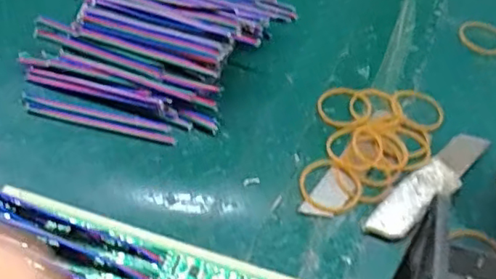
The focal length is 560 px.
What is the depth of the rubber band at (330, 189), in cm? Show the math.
Endpoints: (300, 204), (355, 204)
Physical size ≈ 3.1 cm
Size in the image = 355 - 300 = 55 px
Distance = focal length · physical size / size in the image = 560 · 3.1 / 55 = 31.6 cm
